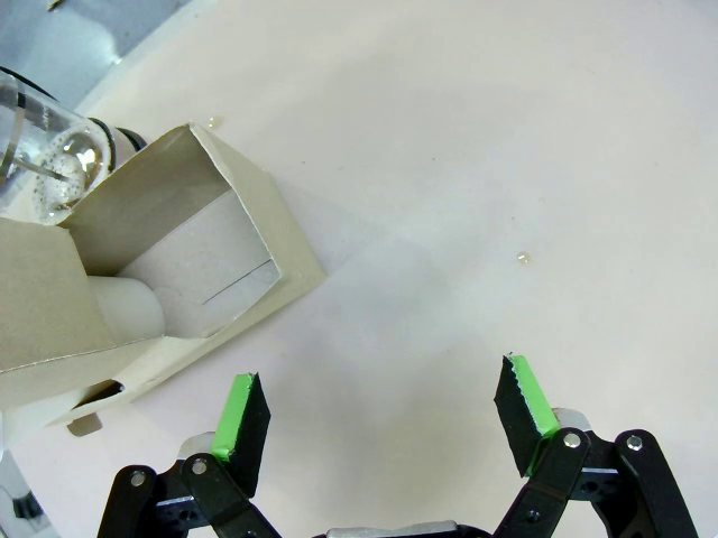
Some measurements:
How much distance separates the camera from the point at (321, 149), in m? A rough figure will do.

Close to 0.25 metres.

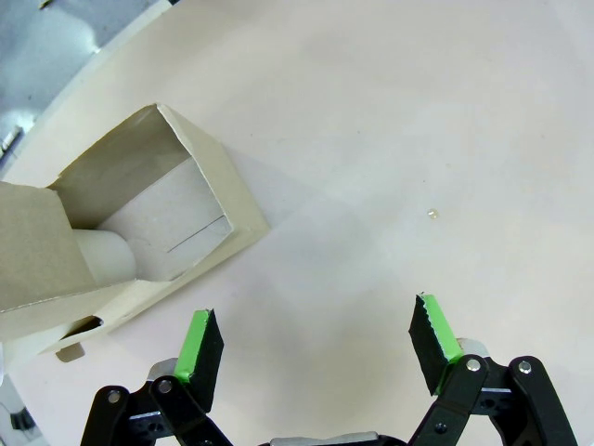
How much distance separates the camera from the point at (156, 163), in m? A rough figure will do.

Close to 0.24 metres.

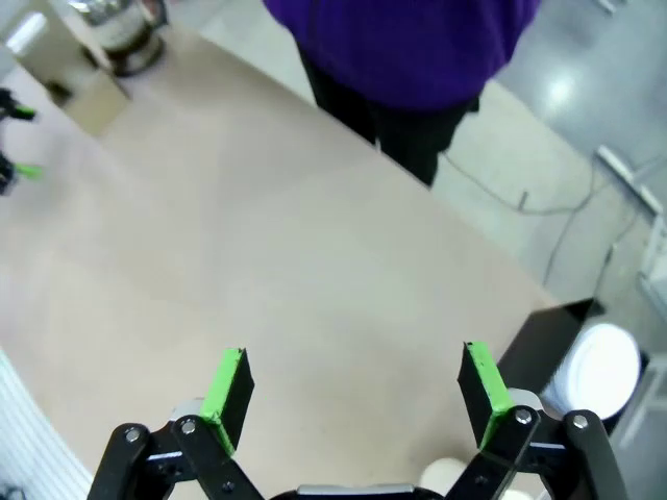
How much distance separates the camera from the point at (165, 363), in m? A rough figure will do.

Close to 0.42 metres.

